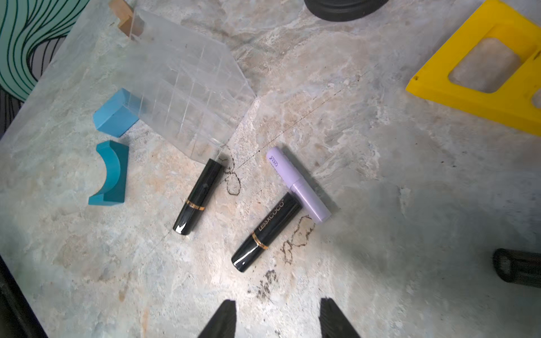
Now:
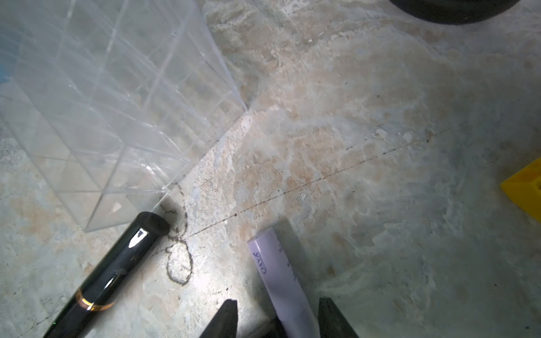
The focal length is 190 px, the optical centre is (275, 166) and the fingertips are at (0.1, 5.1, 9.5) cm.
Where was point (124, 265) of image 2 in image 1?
[208, 182]
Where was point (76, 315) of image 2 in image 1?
[188, 210]
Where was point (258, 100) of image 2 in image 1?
[261, 91]
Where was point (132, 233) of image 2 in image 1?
[209, 165]
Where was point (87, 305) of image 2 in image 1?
[192, 205]
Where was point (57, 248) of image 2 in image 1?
[169, 195]
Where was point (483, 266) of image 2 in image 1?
[408, 135]
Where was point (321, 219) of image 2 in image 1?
[306, 139]
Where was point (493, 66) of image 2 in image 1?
[387, 31]
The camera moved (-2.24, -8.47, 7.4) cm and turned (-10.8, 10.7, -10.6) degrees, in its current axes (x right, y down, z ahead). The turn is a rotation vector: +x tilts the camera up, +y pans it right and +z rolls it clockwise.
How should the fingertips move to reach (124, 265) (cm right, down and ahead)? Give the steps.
In image 1: (208, 182)
Lens distortion: small
With the camera's turn undone = (208, 182) rotated by (10.8, -10.7, 10.6) degrees = (165, 129)
Parallax in y = 129 − 265 = -136 px
Pixels from centre = 129 − 166 = -37 px
Depth = (focal length × move down − pixels from centre × move ahead) ÷ parallax = (190 × (-8.47) − (-37) × 7.4) ÷ (-136) = (-1609.3 − (-273.8)) ÷ (-136) = -1335.5 ÷ (-136) = 9.8 cm
Right of the camera ≈ -7.8 cm
Down from the camera ≈ 4.8 cm
Offset = (right, down, depth) − fingertips = (-7.8, 4.8, 9.8) − (0.1, 5.1, 9.5) = (-7.9, -0.3, 0.3) cm
Between the fingers? no
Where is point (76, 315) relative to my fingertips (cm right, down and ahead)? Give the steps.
In image 1: (188, 210)
Lens distortion: small
With the camera's turn undone = (188, 210) rotated by (10.8, -10.7, 10.6) degrees = (139, 155)
Parallax in y = 155 − 315 = -160 px
Pixels from centre = 155 − 166 = -11 px
Depth = (focal length × move down − pixels from centre × move ahead) ÷ parallax = (190 × (-8.47) − (-11) × 7.4) ÷ (-160) = (-1609.3 − (-81.4)) ÷ (-160) = -1527.9 ÷ (-160) = 9.5 cm
Right of the camera ≈ -9.9 cm
Down from the camera ≈ 7.0 cm
Offset = (right, down, depth) − fingertips = (-9.9, 7.0, 9.5) − (0.1, 5.1, 9.5) = (-10.0, 1.9, 0.0) cm
Between the fingers? no
